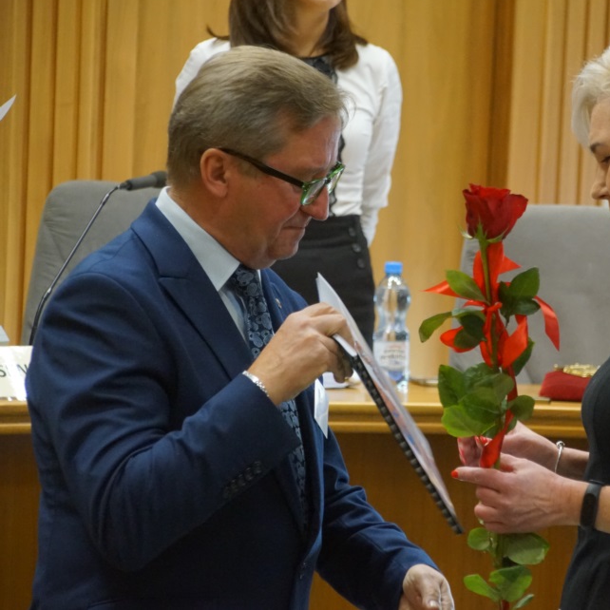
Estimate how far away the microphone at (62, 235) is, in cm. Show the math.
Edge pixels: (165, 171), (24, 341)
Real size across the line of sight ~ 39.7 cm
Size in the image = sqrt((165 - 24)**2 + (341 - 171)**2) = 221 px
Focal length ~ 3950 px
Depth = focal length * real size / size in the image = 3950 * 39.7 / 221 = 709.6 cm
